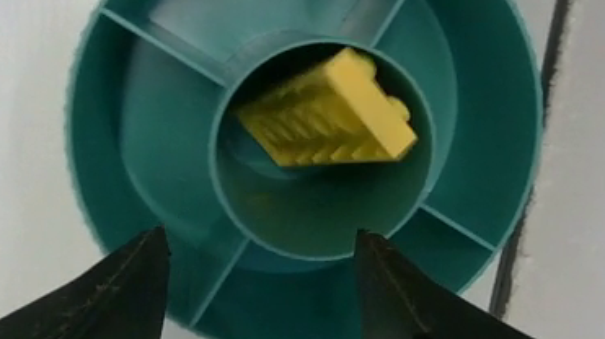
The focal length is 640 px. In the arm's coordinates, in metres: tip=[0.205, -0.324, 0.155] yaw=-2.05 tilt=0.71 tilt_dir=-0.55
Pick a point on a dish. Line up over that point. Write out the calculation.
Dish: at (139, 124)
Spot straight below the gripper: (257, 212)
Offset right in the picture ≈ -0.047 m
Offset up in the picture ≈ 0.017 m
Picture right, in the arm's axes = (cos(yaw), sin(yaw)) = (cos(-2.05), sin(-2.05)) = (-0.461, -0.887)
Picture up, in the arm's axes = (-sin(yaw), cos(yaw)) = (0.887, -0.461)
Move = offset right · picture right + offset up · picture up = -0.047 · (-0.461, -0.887) + 0.017 · (0.887, -0.461) = (0.037, 0.034) m
Goal = tip + move = (0.205, -0.324) + (0.037, 0.034) = (0.242, -0.290) m
Distance to move = √(0.037² + 0.034²) = 0.050 m
Lined up already (within 0.02 m)? 0.050 ≥ 0.02, so no
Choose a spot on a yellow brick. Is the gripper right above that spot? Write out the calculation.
Yellow brick: at (331, 113)
Spot straight below the gripper: (257, 212)
Offset right in the picture ≈ 0.022 m
Offset up in the picture ≈ 0.027 m
Picture right, in the arm's axes = (cos(yaw), sin(yaw)) = (cos(-2.05), sin(-2.05)) = (-0.461, -0.887)
Picture up, in the arm's axes = (-sin(yaw), cos(yaw)) = (0.887, -0.461)
Move = offset right · picture right + offset up · picture up = 0.022 · (-0.461, -0.887) + 0.027 · (0.887, -0.461) = (0.014, -0.032) m
Goal = tip + move = (0.205, -0.324) + (0.014, -0.032) = (0.219, -0.356) m
Distance to move = √(0.014² + (-0.032)²) = 0.035 m
Lined up (within 0.02 m)? 0.035 ≥ 0.02, so no
